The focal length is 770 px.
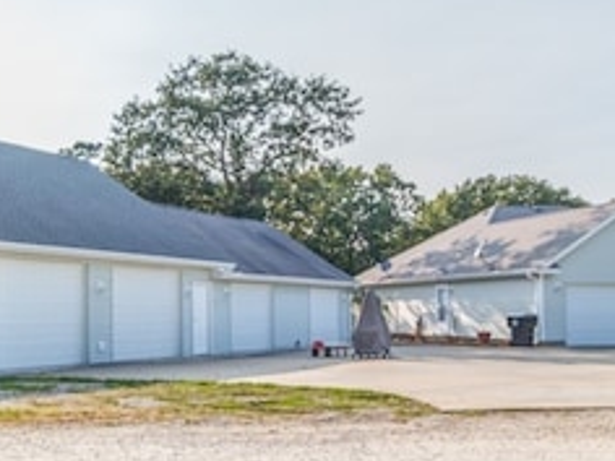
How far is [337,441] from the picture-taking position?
7.80 meters

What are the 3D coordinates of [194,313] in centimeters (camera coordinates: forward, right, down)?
(2035, -305, 223)

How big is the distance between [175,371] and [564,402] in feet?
24.2

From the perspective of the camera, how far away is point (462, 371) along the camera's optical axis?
17.0 meters

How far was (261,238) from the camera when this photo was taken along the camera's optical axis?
90.4 ft

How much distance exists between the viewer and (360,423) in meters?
9.08

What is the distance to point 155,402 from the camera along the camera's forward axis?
10084 millimetres

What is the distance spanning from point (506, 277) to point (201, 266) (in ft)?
43.2

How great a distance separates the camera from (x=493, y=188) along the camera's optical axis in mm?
49426

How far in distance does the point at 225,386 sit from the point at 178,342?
754 cm

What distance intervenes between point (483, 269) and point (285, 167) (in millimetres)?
11918

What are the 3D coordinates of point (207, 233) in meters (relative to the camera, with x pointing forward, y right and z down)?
(23.98, -3.19, 0.09)

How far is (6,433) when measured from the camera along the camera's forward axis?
24.1 ft

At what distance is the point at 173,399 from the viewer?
34.3 feet

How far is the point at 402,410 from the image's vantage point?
10125mm

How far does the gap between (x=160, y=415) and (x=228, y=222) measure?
59.5 feet

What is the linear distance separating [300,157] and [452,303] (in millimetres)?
11121

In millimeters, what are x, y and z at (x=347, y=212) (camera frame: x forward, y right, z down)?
(38119, 1562, -766)
